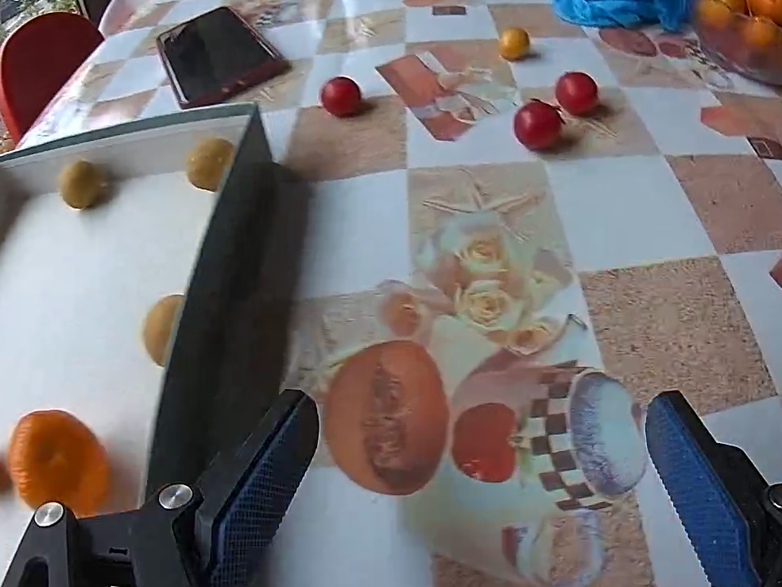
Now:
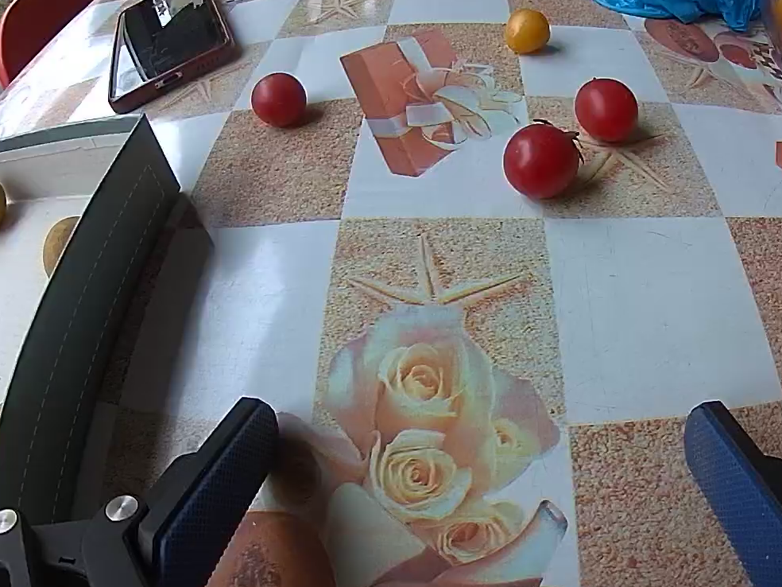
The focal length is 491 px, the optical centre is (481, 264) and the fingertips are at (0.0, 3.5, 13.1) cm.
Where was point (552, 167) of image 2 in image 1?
[546, 128]
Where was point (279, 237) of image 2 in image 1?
[363, 183]
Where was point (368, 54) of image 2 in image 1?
[396, 64]
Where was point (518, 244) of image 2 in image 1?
[529, 176]
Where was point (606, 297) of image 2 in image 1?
[590, 203]
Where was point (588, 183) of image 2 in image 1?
[568, 140]
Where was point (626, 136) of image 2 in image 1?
[591, 110]
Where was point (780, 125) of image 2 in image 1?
[705, 96]
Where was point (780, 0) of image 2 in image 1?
[700, 5]
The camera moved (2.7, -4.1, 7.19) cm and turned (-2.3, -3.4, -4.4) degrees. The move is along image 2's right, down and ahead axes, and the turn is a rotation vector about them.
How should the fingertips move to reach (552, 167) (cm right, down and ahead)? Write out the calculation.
Match in image 1: (546, 128)
Lens distortion: too large to triangulate
Depth ≈ 14.5 cm
Right of the camera = (x - centre x) × depth / focal length = (552 - 481) × 14.5 / 491 = 2.1 cm
Down from the camera = (y - centre y) × depth / focal length = (167 - 264) × 14.5 / 491 = -2.9 cm
Offset = (right, down, depth) - fingertips = (2.1, -2.9, 14.5) - (0.0, 3.5, 13.1) = (2.1, -6.4, 1.4) cm
Would closing now pinch that exact spot? no
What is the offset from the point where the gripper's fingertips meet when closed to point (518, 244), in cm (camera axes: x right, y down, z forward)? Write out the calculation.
Match in image 1: (529, 176)
Lens distortion: small
With the camera's turn undone = (529, 176) rotated by (2.3, 3.4, 4.4) degrees = (567, 160)
Shift in y = 160 - 244 = -84 px
Pixels from centre = 160 - 264 = -104 px
Depth = (focal length × move down - pixels from centre × move ahead) / shift = (491 × (-4.1) - (-104) × 7.19) / (-84) = (-2013.1 - (-747.76)) / (-84) = -1265.34 / (-84) = 15.1 cm
Right of the camera = (x - centre x) × depth / focal length = (518 - 481) × 15.1 / 491 = 1.1 cm
Down from the camera = (y - centre y) × depth / focal length = (244 - 264) × 15.1 / 491 = -0.6 cm
Offset = (right, down, depth) - fingertips = (1.1, -0.6, 15.1) - (0.0, 3.5, 13.1) = (1.1, -4.1, 2.0) cm
Would closing now pinch that exact spot? no
